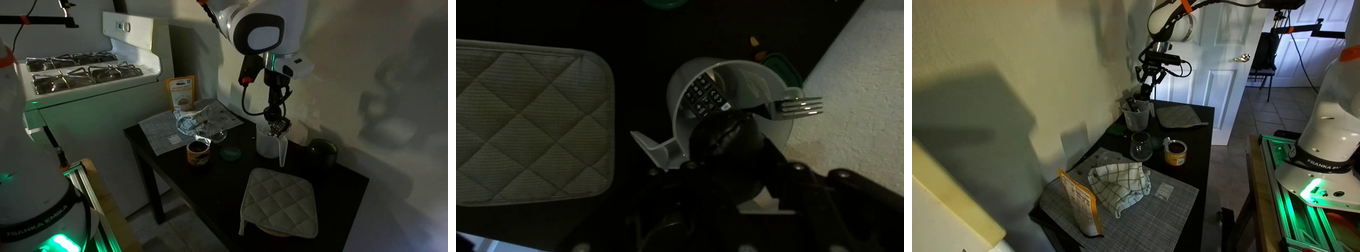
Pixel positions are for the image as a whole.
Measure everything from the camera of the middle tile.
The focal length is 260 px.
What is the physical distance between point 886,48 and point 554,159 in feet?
1.510

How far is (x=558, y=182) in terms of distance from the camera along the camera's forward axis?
35.4cm

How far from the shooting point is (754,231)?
76 millimetres

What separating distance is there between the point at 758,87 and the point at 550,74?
236mm

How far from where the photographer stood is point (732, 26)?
0.341 meters

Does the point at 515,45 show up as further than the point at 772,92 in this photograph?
Yes

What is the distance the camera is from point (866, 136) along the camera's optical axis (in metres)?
0.336

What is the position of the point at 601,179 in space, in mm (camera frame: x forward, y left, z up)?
(373, 116, -75)

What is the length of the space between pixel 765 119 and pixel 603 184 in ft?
0.806

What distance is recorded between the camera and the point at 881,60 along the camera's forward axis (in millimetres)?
337

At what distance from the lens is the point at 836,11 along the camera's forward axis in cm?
36.8

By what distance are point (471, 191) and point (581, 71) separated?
0.212 m

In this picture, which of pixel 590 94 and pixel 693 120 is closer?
pixel 590 94

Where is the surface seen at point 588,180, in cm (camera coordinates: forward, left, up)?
(36.7, 13.3, -7.7)

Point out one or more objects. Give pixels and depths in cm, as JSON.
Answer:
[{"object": "fork", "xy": [801, 108], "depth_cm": 25.4}, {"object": "remote", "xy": [706, 95], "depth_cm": 32.7}]

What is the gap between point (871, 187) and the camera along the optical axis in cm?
10.9

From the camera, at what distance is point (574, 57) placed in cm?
29.9

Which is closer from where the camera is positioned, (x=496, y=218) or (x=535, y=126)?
(x=535, y=126)
